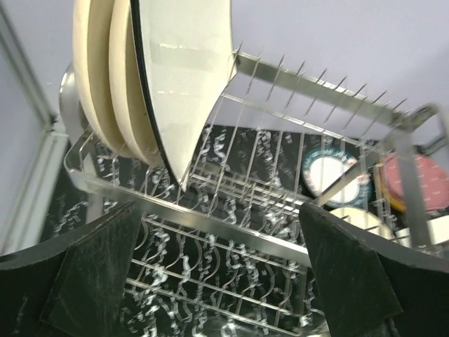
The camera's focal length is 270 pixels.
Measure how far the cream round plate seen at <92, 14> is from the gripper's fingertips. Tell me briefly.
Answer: Distance is 14.1 centimetres.
